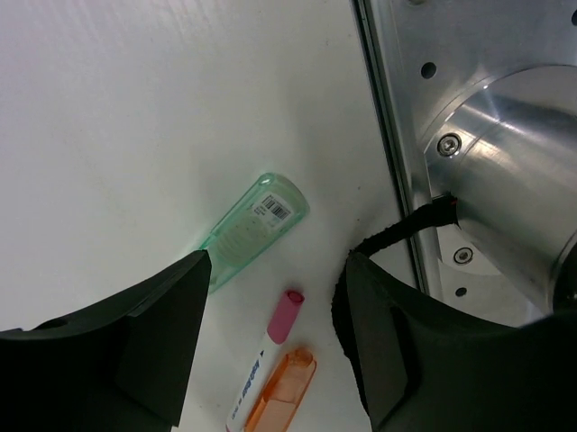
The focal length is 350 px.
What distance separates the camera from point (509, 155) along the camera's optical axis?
12.8 centimetres

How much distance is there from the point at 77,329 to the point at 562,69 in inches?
6.93

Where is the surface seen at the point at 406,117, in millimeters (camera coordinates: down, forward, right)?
(-42, 150, 49)

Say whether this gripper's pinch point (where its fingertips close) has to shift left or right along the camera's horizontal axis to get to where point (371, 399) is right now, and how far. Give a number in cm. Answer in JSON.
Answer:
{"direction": "right", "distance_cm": 3.2}

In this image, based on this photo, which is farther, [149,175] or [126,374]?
[149,175]

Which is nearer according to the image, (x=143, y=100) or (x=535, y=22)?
(x=535, y=22)

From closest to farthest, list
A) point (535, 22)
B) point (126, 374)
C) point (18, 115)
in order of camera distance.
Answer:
point (126, 374) < point (535, 22) < point (18, 115)

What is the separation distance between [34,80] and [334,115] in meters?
0.125

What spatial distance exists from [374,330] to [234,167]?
9.7 centimetres

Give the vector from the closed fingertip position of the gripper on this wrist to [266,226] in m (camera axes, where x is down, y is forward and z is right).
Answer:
(-0.014, 0.016, -0.005)

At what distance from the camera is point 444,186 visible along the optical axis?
0.157 metres

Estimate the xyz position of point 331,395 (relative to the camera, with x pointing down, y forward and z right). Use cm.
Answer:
(12.4, 24.2, 2.7)

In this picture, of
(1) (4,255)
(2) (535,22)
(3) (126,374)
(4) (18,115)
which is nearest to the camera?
(3) (126,374)

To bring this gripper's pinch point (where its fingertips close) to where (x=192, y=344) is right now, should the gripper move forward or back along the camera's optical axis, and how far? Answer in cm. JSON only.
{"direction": "back", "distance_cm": 2.2}

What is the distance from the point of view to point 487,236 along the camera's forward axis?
13.9 cm

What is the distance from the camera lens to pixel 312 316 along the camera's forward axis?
208mm

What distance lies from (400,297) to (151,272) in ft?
0.462

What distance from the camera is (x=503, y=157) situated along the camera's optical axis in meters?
0.131

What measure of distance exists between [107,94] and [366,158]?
0.116 meters

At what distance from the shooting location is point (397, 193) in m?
0.176

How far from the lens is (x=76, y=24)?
13.4cm

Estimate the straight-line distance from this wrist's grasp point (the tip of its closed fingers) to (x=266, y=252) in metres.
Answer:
0.038

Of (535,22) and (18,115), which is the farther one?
(18,115)

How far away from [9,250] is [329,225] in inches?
6.38

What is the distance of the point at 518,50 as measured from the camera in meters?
0.129

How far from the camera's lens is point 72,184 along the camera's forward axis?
0.163 metres

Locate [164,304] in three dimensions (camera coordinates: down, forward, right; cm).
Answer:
(2.5, 9.9, -3.6)
